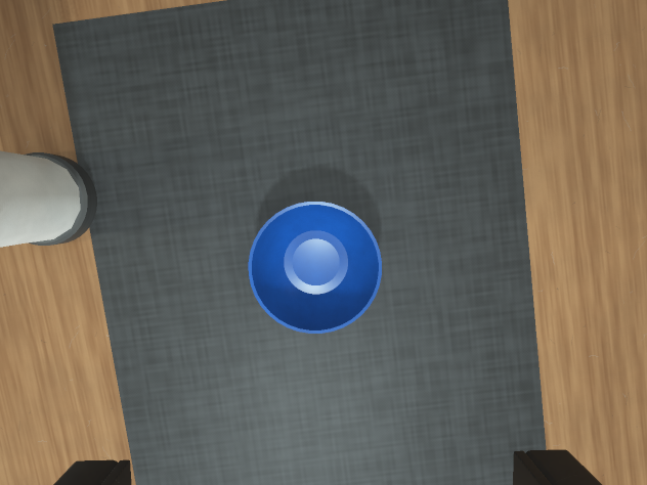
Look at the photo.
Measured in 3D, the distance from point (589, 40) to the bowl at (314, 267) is 0.35 m.
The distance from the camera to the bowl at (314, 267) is 0.42 m.
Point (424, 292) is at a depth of 0.42 m.
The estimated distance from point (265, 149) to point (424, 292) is 0.22 m.
